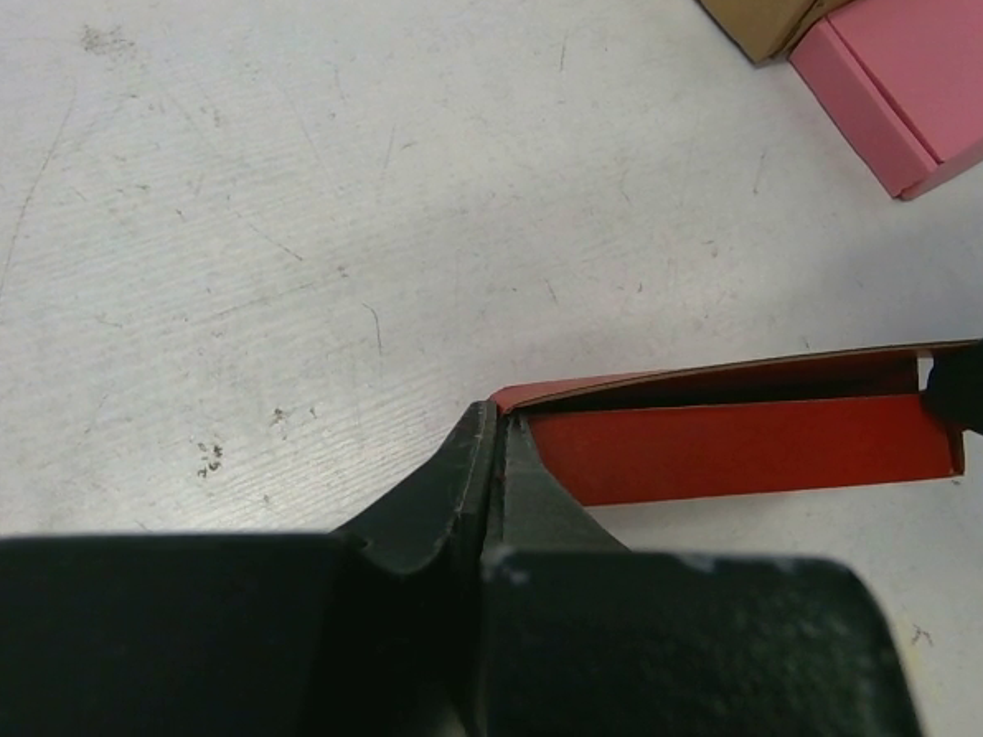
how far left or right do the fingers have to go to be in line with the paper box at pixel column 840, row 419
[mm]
Right: 82 millimetres.
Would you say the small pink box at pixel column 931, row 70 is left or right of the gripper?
Right.
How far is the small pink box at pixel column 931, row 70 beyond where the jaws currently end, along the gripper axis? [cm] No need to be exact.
19 centimetres.
